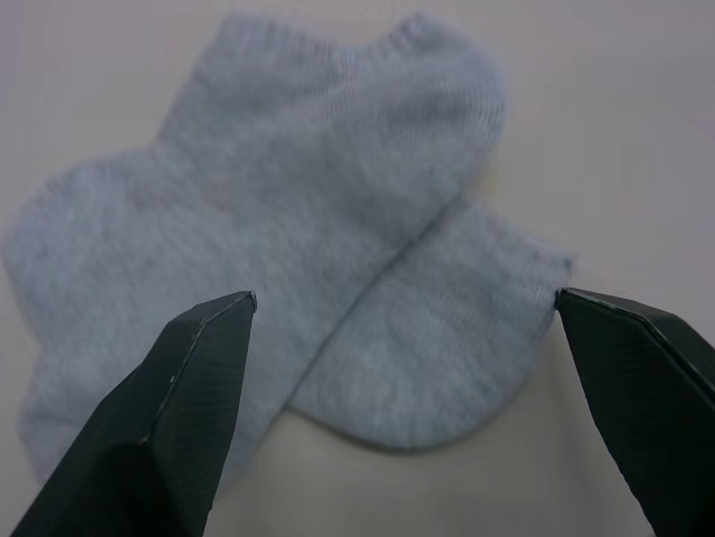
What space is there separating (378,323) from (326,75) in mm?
75

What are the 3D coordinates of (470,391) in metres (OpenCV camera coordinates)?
(0.026, 0.028, 0.101)

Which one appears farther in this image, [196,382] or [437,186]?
[437,186]

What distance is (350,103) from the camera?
0.115m

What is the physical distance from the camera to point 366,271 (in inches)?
4.24

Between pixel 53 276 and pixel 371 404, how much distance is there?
10.2 centimetres

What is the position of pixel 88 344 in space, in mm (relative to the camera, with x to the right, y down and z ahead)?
(-72, 20, 117)

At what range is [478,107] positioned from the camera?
105mm

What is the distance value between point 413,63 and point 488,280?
6.1cm

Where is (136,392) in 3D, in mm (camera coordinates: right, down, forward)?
(-31, 18, 62)

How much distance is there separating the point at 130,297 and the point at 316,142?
0.215 ft

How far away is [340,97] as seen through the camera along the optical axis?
119 millimetres

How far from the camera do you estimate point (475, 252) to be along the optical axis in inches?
4.06

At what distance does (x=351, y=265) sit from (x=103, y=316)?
70mm

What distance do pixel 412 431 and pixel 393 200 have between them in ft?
0.179

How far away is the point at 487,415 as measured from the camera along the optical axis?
98mm

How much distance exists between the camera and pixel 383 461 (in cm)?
10.0

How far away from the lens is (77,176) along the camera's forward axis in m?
0.144

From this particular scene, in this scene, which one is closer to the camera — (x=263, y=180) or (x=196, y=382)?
(x=196, y=382)

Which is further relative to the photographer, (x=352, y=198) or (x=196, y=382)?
(x=352, y=198)

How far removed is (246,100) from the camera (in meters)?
0.134
